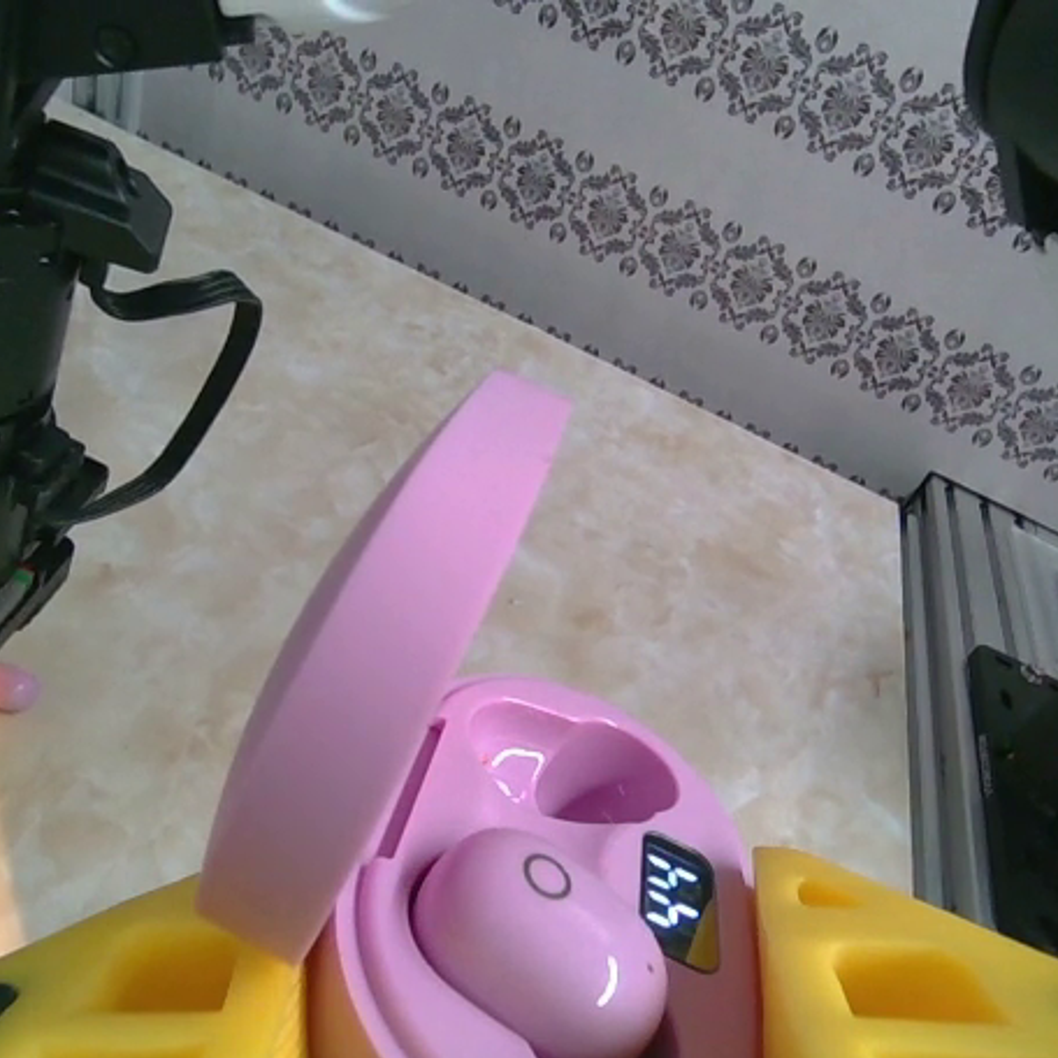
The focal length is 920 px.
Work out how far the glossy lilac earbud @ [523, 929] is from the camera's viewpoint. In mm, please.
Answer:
~69 mm
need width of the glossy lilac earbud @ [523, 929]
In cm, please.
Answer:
~1.4 cm
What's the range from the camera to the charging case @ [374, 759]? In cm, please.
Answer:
~6.1 cm
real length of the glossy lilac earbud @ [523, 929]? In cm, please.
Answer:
~2.1 cm
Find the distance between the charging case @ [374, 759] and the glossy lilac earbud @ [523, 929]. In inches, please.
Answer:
~0.8 in
